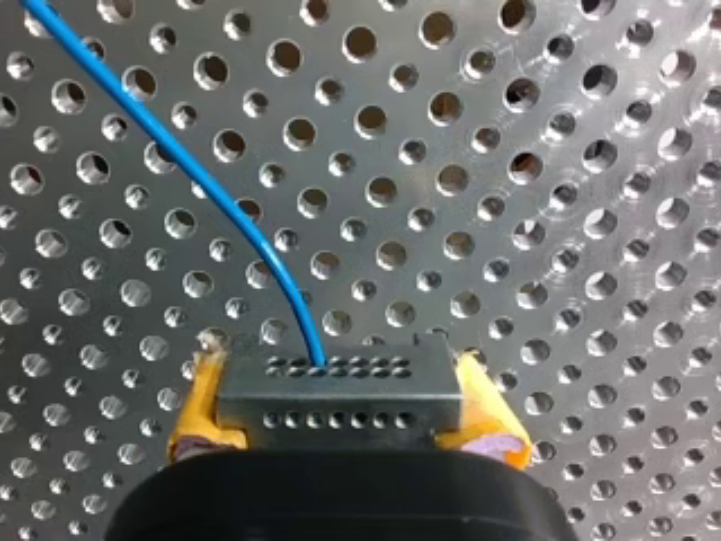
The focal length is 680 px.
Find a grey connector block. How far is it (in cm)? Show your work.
Position in the image: (379, 400)
Endpoints: (219, 391), (460, 391)
Apparent size = 460 - 219 = 241 px
Actual size ≈ 4.0 cm
Distance = focal length × actual size / apparent size = 680 × 4.0 / 241 = 11.3 cm
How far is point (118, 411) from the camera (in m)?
0.232
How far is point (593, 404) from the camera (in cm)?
22.3
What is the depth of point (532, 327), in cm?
21.2
